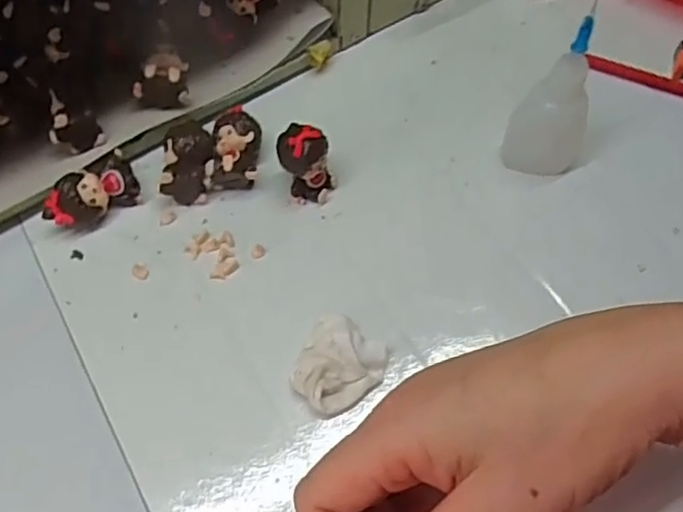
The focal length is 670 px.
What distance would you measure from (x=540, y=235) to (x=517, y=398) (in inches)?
5.74

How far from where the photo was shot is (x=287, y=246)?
323 mm

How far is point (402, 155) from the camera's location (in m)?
0.348

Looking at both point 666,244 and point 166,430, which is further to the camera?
point 666,244

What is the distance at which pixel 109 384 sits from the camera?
0.950 ft

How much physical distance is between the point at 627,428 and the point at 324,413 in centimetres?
12.4

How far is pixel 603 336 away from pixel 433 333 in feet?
0.343

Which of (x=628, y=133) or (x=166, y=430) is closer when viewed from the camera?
(x=166, y=430)

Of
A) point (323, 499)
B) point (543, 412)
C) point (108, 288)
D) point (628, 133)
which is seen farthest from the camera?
point (628, 133)

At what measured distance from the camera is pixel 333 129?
0.356 meters

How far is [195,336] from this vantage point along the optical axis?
30.2cm

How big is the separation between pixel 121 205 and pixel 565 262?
0.218 m

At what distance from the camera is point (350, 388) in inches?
11.21

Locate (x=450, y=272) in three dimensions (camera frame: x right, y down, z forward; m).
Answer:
(0.051, 0.008, 0.315)

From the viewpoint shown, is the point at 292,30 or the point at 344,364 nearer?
the point at 344,364

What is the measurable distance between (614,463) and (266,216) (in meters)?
0.195

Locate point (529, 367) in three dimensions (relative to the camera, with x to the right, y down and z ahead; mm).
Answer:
(56, 33, 201)

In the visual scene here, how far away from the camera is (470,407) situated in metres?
0.200

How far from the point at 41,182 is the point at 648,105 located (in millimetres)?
317

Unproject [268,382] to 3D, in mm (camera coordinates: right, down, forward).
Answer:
(-32, 55, 291)

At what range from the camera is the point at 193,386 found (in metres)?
0.293

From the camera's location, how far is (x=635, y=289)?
0.312 meters

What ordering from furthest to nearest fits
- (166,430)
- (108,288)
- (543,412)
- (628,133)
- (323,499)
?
1. (628,133)
2. (108,288)
3. (166,430)
4. (323,499)
5. (543,412)
